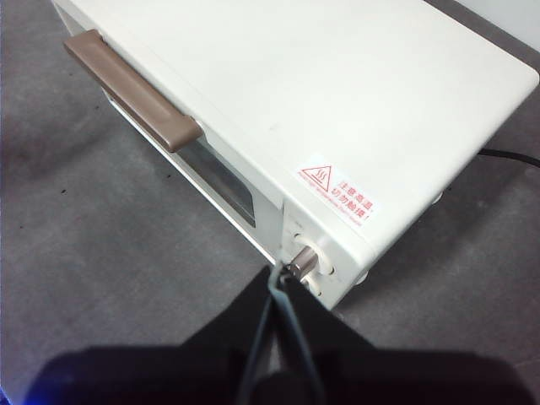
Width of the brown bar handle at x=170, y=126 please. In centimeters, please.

The physical width of the brown bar handle at x=170, y=126 comes out to 2.4 cm.

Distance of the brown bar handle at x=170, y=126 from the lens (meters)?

The camera sees the brown bar handle at x=170, y=126 at a depth of 0.256 m.

